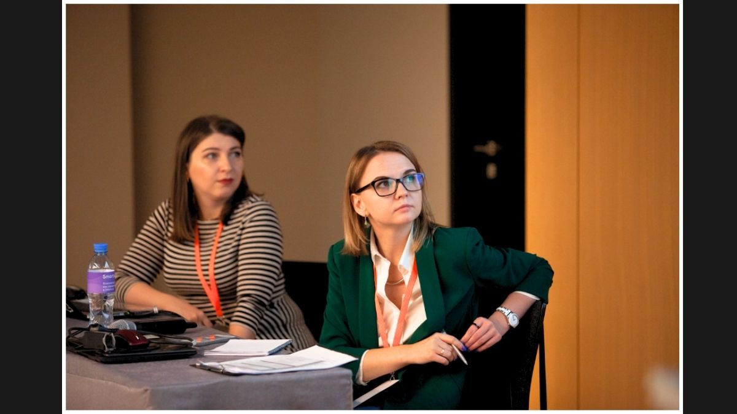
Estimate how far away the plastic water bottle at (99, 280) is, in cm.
523.8
